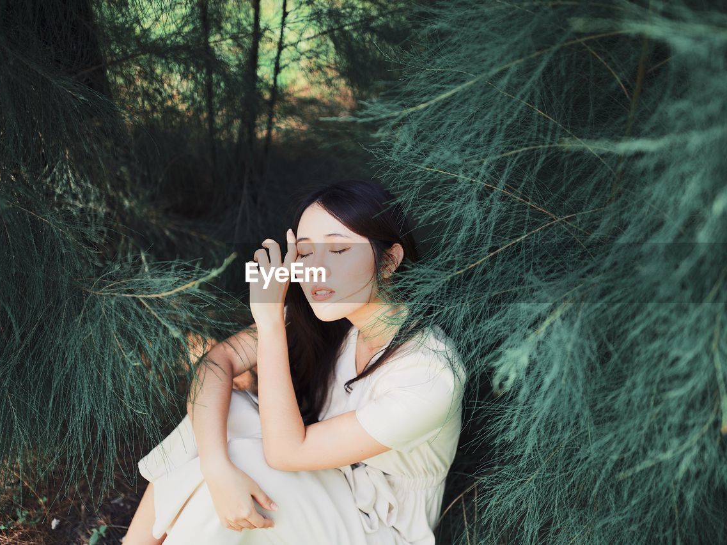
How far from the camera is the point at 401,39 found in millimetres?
1443

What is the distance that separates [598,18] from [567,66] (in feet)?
0.49

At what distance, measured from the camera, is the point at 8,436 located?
103cm

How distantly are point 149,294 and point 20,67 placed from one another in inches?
17.1

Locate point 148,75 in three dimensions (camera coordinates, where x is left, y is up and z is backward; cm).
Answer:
(47, 43, -136)

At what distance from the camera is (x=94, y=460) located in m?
1.10

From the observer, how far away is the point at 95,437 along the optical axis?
3.76ft

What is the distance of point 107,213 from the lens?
1473 mm

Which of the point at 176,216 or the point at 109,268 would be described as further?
the point at 176,216

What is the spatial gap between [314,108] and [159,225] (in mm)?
533

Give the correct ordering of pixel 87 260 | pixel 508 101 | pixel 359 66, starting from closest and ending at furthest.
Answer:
pixel 508 101 → pixel 87 260 → pixel 359 66

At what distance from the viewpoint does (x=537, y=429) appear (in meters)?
0.94

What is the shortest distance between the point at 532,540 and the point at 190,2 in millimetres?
1187

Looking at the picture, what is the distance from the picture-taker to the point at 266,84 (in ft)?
5.12

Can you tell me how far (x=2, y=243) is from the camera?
38.2 inches

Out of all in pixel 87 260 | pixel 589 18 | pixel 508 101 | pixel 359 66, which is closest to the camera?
pixel 589 18

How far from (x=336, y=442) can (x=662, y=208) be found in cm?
57

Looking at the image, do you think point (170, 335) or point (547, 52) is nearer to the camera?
point (547, 52)

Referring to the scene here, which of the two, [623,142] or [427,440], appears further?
[427,440]

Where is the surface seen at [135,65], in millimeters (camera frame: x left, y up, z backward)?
(487, 443, -1326)

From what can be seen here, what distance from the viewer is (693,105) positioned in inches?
24.9

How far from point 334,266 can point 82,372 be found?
437 millimetres

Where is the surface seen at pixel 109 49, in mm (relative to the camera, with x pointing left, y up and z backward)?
(511, 448, -1244)
